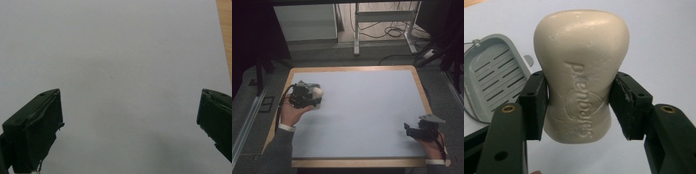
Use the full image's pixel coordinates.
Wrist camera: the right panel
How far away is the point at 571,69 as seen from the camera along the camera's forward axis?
8.7 cm

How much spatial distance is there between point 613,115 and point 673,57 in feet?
0.533

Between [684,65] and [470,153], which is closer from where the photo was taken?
[470,153]

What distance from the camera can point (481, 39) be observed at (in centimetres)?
20.3

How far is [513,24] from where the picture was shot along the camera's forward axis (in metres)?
0.279

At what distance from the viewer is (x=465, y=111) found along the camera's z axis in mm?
148

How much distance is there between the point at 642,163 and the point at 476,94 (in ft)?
0.780

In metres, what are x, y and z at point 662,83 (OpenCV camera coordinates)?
(0.137, -0.005, 0.271)

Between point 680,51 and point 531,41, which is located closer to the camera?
point 531,41

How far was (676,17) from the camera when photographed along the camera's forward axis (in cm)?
33.7

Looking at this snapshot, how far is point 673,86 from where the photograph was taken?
0.272 meters

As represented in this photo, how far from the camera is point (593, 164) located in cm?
20.5

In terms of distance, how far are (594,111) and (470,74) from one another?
7.56 inches

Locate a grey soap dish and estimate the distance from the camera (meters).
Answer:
[485, 76], 0.202 meters

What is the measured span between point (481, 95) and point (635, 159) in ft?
0.721

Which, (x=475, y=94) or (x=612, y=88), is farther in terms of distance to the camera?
(x=475, y=94)

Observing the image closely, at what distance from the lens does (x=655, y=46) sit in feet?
0.987

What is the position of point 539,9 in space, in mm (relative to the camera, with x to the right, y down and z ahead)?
(-79, -153, 303)
